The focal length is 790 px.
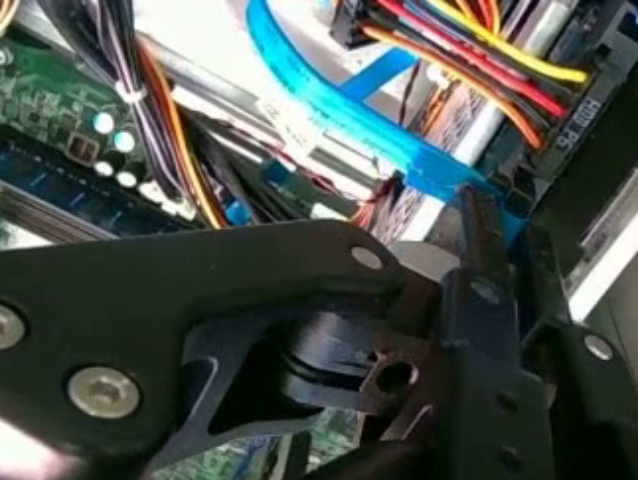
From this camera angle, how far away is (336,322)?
0.110 m

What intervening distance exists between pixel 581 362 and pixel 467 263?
0.083 ft

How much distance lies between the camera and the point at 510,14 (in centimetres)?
20.8

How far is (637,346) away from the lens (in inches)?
10.07

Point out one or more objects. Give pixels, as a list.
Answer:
- blue data cable [324, 99]

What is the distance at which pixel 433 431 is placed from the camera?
0.295 ft

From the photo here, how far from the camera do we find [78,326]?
0.082 m

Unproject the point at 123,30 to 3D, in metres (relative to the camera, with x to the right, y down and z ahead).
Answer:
(-0.055, -0.059, 0.239)

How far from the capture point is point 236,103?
0.314m

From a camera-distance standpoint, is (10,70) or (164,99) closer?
(164,99)

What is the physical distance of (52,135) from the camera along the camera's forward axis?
1.053 feet

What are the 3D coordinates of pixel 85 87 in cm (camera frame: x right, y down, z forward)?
(-8.5, -5.6, 31.1)

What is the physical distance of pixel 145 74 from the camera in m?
0.248

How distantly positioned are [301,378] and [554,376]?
0.039 metres

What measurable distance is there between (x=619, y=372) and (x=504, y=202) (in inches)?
2.01

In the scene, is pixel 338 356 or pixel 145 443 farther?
pixel 338 356

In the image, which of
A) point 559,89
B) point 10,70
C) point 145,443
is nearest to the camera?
point 145,443

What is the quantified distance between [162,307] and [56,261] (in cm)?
1.2
